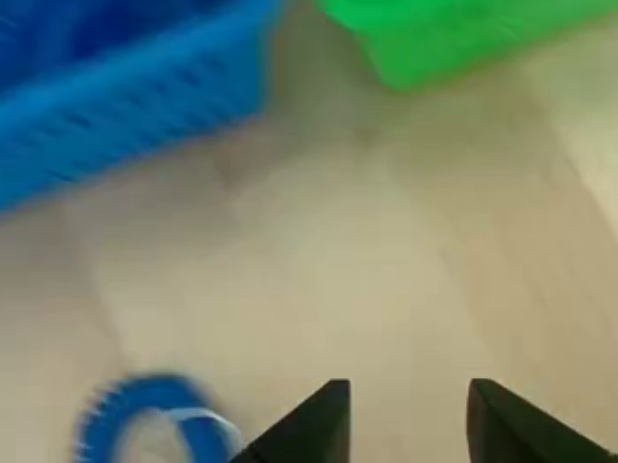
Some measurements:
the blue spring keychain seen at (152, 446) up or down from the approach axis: down
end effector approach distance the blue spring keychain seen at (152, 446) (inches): 1.7
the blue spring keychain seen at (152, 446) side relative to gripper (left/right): left
